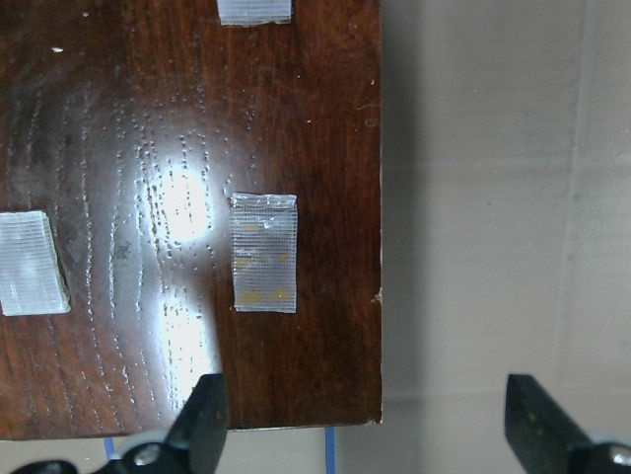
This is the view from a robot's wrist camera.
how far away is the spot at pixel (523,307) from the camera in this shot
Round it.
About 18 inches.
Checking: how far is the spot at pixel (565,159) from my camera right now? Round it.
About 16 inches.
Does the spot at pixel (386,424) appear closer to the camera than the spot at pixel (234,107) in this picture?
No.
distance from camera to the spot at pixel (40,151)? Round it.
About 8 inches.
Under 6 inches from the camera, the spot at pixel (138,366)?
No.
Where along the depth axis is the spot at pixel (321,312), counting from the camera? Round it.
About 9 inches.
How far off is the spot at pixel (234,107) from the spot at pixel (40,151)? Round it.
About 4 inches.
